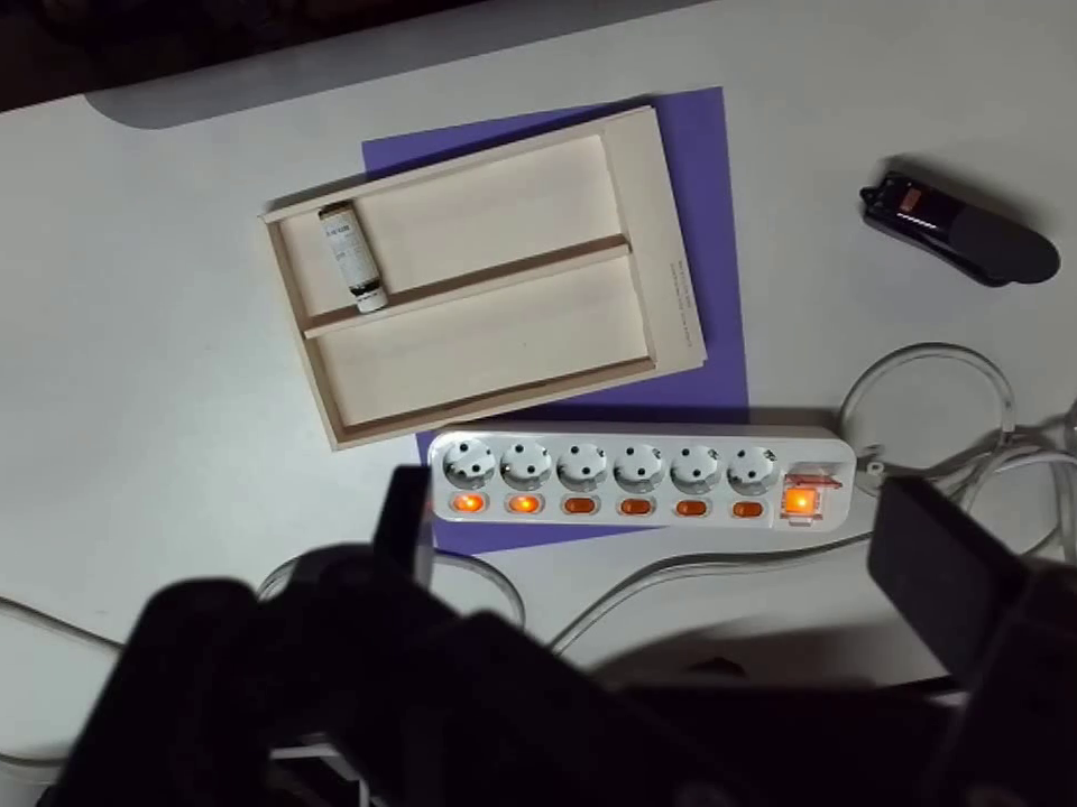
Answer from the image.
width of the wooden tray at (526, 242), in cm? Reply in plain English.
The span of the wooden tray at (526, 242) from edge to edge is 18.3 centimeters.
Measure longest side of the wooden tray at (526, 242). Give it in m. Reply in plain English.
In the real world, the longest dimension of the wooden tray at (526, 242) is about 0.288 meters.
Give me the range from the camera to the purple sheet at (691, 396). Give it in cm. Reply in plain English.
The camera sees the purple sheet at (691, 396) at a depth of 63.2 centimeters.
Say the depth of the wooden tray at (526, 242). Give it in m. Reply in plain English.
The wooden tray at (526, 242) has a depth from the camera of 0.596 meters.
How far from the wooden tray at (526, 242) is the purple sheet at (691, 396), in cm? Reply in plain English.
The real-world distance between the purple sheet at (691, 396) and the wooden tray at (526, 242) is approximately 17.3 centimeters.
